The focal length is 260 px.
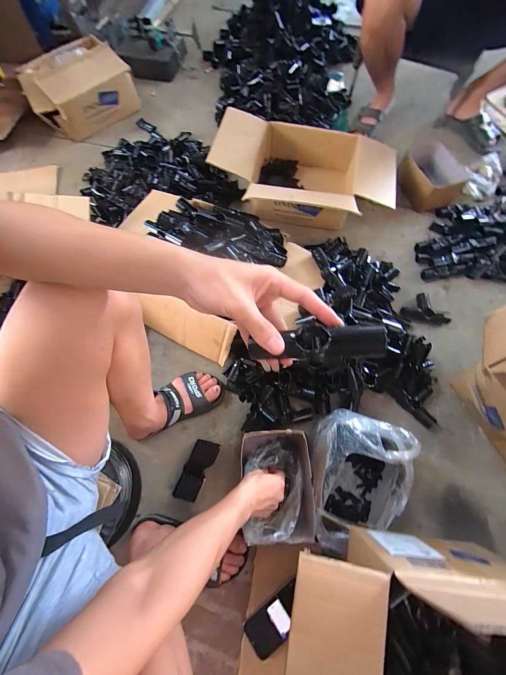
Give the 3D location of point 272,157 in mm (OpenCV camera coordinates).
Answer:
(73, -670, 965)

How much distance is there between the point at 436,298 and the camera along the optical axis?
81.6cm

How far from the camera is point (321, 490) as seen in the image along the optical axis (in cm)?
53.1

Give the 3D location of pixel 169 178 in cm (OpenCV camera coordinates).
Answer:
(-27.0, -51.0, 83.3)

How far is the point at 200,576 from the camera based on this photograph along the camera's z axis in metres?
0.32

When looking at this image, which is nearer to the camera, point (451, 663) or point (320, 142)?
point (451, 663)

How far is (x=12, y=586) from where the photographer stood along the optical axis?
0.939ft

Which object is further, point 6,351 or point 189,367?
point 189,367

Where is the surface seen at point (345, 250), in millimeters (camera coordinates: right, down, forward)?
(273, -257, 770)

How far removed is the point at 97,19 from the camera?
1.25m

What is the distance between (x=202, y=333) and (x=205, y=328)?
19 millimetres

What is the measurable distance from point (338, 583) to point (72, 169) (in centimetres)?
144.8

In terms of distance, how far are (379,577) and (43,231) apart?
621 millimetres

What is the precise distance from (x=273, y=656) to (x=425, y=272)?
103.3 centimetres

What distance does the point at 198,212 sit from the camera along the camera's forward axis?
69.0 cm

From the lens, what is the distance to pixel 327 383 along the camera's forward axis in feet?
2.02

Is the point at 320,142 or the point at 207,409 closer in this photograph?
the point at 207,409

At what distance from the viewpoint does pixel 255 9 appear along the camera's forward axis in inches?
42.89

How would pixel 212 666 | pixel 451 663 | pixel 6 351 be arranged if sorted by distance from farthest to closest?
pixel 212 666
pixel 451 663
pixel 6 351

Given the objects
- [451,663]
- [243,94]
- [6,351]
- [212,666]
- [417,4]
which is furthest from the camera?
[243,94]

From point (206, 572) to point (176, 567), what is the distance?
4.5cm

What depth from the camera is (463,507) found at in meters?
0.62

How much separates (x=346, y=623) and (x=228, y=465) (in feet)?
1.13
